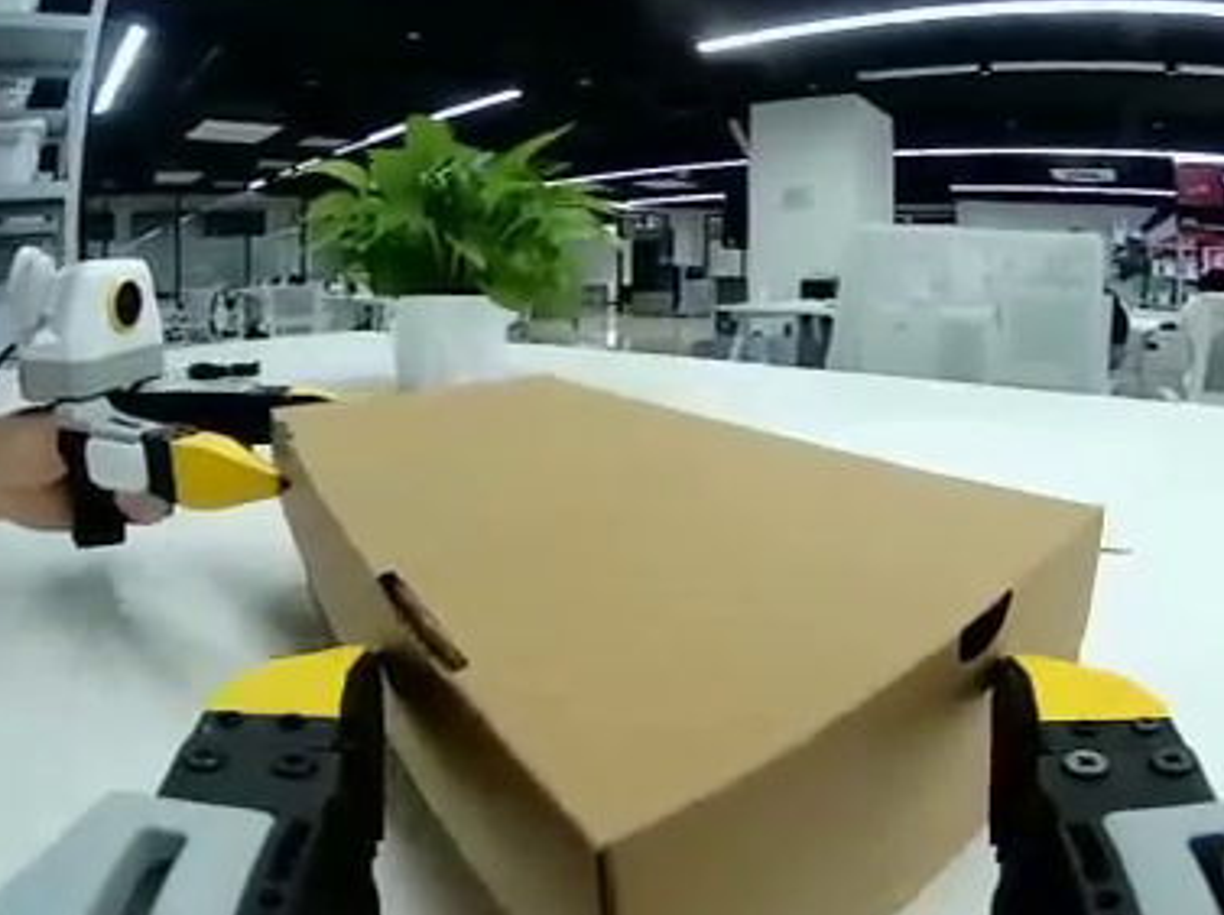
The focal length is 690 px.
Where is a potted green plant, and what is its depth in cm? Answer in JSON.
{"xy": [433, 248], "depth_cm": 71.2}
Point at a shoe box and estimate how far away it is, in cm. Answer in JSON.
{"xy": [673, 605], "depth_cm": 11.5}
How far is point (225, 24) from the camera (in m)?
3.283
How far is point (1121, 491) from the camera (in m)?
0.424
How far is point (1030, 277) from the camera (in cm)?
94.0
